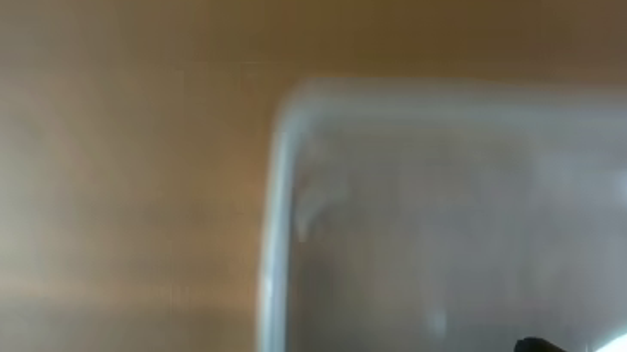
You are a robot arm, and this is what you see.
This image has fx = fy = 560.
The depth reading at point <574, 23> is 13 in.
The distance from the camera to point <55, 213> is 10 in.
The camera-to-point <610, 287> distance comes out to 12 in.
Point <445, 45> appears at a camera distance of 12 in.
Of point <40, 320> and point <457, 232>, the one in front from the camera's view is point <40, 320>.
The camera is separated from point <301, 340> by 11 in.
